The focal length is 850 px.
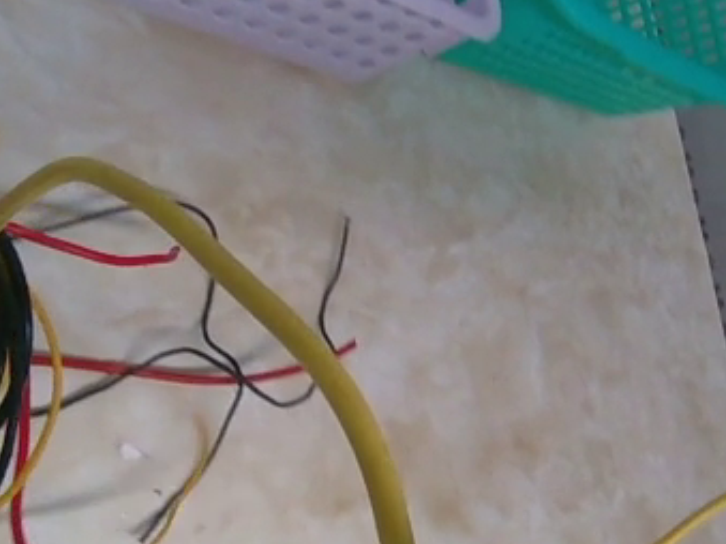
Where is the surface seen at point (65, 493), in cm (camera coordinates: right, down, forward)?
(-9.3, 7.0, 26.6)

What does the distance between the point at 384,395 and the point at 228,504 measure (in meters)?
0.092

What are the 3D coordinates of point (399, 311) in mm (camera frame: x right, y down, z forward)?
(17, 18, 388)

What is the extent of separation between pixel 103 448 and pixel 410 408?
0.477 ft

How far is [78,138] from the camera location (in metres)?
0.303

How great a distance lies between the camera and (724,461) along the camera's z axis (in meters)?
0.570

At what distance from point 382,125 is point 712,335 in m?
0.332

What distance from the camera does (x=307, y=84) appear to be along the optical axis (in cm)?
38.7

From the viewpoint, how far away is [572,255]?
1.647ft

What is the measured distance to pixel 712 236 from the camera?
27.92 inches

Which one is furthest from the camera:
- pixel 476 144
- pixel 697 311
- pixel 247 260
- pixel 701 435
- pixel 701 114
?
pixel 701 114

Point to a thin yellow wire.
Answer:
[300, 354]

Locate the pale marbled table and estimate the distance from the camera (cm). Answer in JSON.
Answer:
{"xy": [532, 330], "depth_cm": 45.5}

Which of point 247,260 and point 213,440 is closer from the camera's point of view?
point 213,440

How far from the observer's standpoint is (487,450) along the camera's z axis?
40.4 cm

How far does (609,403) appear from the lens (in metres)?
0.487

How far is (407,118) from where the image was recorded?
0.430 metres

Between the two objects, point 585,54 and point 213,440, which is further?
point 585,54

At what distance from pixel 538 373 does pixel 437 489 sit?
10.4cm
